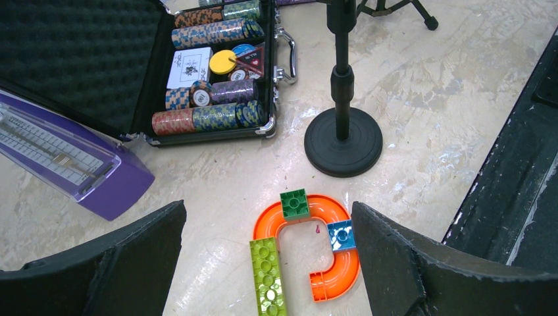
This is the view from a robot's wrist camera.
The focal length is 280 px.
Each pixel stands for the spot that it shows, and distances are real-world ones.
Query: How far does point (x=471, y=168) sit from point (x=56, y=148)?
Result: It comes to 51.2 centimetres.
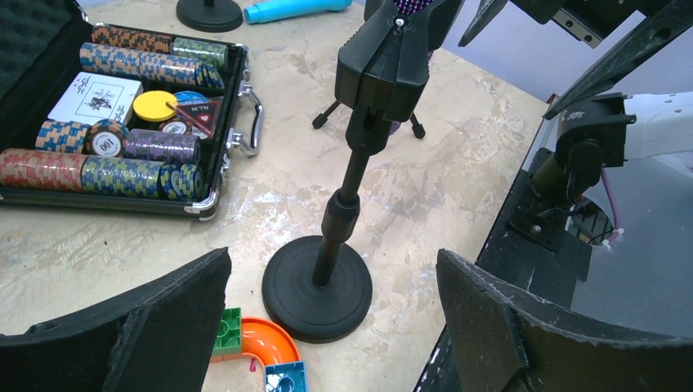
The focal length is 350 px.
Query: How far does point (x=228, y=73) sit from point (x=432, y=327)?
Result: It comes to 42.5 centimetres.
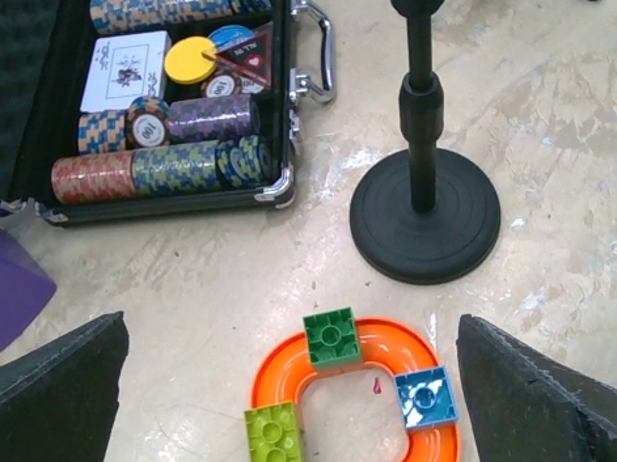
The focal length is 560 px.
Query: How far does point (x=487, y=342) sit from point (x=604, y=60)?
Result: It comes to 42.4 centimetres.
